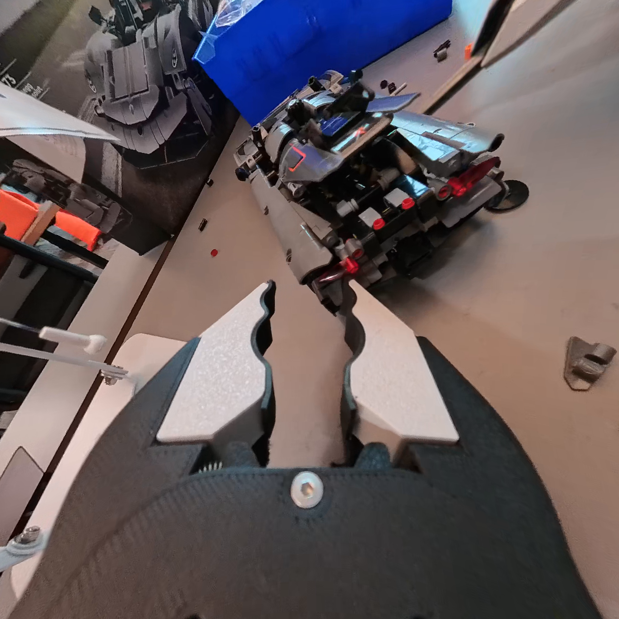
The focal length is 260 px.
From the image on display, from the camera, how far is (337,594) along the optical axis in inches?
1.49

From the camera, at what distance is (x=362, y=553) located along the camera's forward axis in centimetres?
4.2

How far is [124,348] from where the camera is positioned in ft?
0.97

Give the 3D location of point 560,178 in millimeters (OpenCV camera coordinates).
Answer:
(151, -79, 156)

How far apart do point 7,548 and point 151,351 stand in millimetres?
165

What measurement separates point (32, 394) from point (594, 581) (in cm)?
56.0

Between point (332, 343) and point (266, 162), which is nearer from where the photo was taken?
point (332, 343)

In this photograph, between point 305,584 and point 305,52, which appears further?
point 305,52

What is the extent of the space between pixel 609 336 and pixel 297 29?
389mm

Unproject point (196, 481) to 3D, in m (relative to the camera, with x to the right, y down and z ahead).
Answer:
(-0.022, 0.033, 0.050)

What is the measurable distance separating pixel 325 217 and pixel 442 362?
10.1cm

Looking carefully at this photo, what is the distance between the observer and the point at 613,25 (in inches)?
7.19

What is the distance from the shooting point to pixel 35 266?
2.919ft

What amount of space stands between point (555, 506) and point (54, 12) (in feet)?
1.71

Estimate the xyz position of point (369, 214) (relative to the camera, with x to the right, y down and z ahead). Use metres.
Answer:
(0.031, -0.050, 0.135)

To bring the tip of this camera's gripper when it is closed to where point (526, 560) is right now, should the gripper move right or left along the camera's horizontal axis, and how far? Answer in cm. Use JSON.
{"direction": "right", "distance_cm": 3.6}

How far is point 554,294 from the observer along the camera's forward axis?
5.26 inches

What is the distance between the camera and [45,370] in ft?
1.24

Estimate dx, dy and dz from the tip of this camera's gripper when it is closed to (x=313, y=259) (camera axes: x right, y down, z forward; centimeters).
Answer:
(0.2, -1.0, -1.8)

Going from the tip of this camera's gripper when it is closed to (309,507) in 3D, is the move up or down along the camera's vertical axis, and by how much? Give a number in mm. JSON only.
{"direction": "down", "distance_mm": 54}

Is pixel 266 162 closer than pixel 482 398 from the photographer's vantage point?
No

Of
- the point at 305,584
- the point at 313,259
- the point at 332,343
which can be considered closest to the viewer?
the point at 305,584

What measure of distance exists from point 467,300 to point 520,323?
27 millimetres

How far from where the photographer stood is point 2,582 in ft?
0.76

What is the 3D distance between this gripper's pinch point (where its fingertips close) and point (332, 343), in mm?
52

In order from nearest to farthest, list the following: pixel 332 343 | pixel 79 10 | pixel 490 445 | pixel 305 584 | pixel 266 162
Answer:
pixel 305 584, pixel 490 445, pixel 332 343, pixel 266 162, pixel 79 10

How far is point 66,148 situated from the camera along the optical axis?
0.20m
